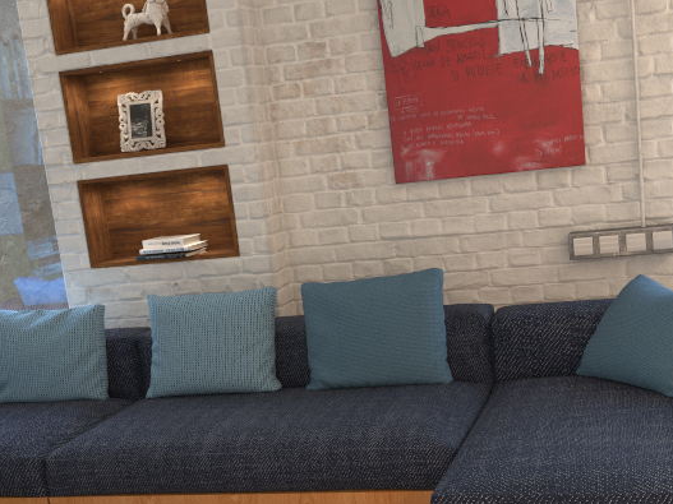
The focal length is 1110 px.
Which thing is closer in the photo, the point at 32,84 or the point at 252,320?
the point at 252,320

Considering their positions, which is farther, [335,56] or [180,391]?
[335,56]

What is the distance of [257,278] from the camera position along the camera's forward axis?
4573 millimetres

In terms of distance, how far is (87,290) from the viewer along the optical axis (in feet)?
15.7

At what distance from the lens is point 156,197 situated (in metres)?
4.84

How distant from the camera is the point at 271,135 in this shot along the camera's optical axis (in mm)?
4653

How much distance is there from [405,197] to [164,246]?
1.02 metres

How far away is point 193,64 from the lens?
185 inches

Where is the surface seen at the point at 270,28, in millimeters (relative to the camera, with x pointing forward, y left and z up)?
(4600, 265, 881)

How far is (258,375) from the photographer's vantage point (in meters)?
4.12

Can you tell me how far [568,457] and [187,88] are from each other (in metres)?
2.48

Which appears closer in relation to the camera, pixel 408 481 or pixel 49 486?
pixel 408 481

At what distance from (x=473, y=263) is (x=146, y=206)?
4.71 feet

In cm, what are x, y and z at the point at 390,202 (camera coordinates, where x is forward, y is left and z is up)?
(455, -22, 19)

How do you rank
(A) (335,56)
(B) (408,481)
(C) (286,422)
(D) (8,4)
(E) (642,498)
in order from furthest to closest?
(D) (8,4)
(A) (335,56)
(C) (286,422)
(B) (408,481)
(E) (642,498)

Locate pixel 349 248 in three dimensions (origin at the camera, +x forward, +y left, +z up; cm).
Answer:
(463, -5, 1)

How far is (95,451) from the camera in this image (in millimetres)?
3711

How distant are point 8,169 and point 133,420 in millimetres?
1713

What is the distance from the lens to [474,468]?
9.85 feet

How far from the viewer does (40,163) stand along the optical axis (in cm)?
508

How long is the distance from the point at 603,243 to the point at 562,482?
1.60 meters

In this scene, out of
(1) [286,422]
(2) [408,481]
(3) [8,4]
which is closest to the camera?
(2) [408,481]

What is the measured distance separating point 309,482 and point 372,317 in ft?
2.52
